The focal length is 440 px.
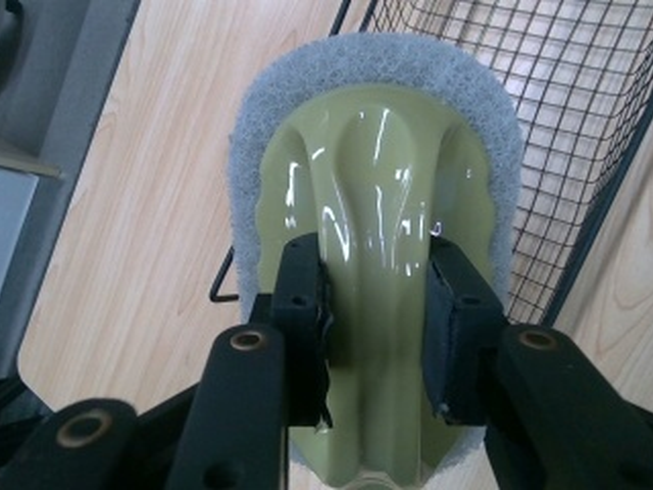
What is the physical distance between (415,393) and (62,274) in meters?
0.456

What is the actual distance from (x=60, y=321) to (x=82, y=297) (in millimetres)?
41

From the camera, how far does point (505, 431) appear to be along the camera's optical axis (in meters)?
0.070

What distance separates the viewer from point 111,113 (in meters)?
0.430

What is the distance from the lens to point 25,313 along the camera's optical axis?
138.0 centimetres

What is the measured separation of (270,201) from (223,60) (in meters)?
0.306

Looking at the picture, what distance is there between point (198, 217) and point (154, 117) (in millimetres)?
112

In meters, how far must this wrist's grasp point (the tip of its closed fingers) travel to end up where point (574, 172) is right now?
0.208

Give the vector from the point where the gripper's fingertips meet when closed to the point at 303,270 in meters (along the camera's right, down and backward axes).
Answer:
(-0.014, -0.001, 0.025)

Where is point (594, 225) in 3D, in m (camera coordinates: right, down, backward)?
(0.109, -0.008, -0.180)

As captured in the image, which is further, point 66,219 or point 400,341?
point 66,219

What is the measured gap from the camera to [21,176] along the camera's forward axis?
1279 mm

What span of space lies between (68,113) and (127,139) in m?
1.169

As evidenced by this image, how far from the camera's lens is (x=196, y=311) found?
0.370 m

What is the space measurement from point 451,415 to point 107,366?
40.8 centimetres

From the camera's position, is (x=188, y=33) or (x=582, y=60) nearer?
(x=582, y=60)

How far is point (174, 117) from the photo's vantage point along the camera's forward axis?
0.395 meters

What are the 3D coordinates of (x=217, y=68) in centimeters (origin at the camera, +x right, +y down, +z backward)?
(-9.4, -15.2, -37.8)

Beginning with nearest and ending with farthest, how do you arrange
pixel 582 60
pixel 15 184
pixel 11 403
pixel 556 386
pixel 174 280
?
pixel 556 386
pixel 582 60
pixel 174 280
pixel 11 403
pixel 15 184

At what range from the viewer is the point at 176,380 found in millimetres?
374

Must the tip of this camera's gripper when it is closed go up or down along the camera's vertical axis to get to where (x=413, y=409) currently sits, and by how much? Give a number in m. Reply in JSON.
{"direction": "down", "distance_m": 0.028}

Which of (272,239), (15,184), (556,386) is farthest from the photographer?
(15,184)

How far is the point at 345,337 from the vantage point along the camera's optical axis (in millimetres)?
91

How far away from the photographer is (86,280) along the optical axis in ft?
1.406

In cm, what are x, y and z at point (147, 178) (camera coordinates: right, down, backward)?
(-16.4, -6.1, -40.4)

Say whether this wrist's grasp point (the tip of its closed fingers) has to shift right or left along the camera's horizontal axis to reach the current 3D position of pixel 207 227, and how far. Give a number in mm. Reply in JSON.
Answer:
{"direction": "left", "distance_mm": 110}

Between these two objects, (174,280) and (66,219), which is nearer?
(174,280)
